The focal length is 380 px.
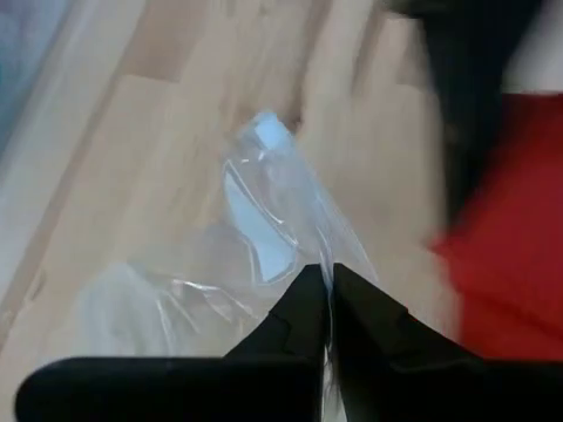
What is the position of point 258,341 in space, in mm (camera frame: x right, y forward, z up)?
(-4, 62, -21)

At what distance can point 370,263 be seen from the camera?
0.200 metres

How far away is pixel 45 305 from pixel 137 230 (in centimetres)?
7.1

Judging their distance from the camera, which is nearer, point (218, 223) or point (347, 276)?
point (347, 276)

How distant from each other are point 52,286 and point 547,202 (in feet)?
0.818

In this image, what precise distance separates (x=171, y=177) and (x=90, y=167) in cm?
5.8

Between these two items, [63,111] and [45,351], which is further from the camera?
[63,111]

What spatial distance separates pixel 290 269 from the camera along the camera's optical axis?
20.7 cm

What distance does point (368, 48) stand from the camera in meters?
0.231

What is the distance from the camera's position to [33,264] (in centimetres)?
23.2

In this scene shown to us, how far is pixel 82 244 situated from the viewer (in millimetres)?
231

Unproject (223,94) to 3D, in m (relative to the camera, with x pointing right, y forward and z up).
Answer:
(-0.037, 0.242, 0.074)

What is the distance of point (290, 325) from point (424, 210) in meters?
0.156

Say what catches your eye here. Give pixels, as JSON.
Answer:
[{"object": "clear plastic bag", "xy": [252, 253]}]

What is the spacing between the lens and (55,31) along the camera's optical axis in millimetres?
277

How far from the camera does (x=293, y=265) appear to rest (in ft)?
0.677

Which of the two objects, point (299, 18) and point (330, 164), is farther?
point (299, 18)

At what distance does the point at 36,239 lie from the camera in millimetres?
237
